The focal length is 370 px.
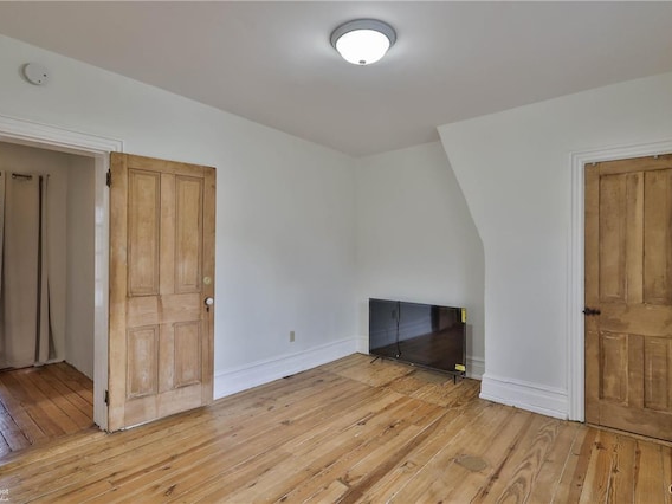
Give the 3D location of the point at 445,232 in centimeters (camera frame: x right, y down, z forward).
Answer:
(127, -23, 429)

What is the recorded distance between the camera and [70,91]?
100 inches

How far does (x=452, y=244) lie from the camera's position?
4240mm

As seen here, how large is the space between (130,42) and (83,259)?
282 centimetres

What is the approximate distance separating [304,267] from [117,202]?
212 centimetres

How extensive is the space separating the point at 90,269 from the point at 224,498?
10.0 ft

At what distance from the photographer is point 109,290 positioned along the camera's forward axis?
2757 millimetres

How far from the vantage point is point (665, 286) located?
277cm

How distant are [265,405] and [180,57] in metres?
2.87

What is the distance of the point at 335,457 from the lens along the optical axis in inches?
98.2

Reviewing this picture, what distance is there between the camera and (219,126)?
136 inches

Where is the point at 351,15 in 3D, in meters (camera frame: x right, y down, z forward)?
(0.09, -1.30, 2.02)

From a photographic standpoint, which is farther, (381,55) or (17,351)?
(17,351)

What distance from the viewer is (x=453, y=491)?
215cm

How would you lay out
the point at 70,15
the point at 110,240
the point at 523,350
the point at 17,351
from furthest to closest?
the point at 17,351 > the point at 523,350 > the point at 110,240 > the point at 70,15

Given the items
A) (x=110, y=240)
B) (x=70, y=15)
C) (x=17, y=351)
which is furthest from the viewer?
(x=17, y=351)

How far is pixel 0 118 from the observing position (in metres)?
2.26

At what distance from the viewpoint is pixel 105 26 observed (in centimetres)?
216

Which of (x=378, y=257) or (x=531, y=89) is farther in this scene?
(x=378, y=257)

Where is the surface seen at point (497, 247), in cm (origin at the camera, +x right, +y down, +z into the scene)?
(154, -4, 351)

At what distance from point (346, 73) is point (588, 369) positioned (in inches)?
120

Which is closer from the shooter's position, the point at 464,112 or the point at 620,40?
the point at 620,40

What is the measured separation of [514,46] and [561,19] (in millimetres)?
302
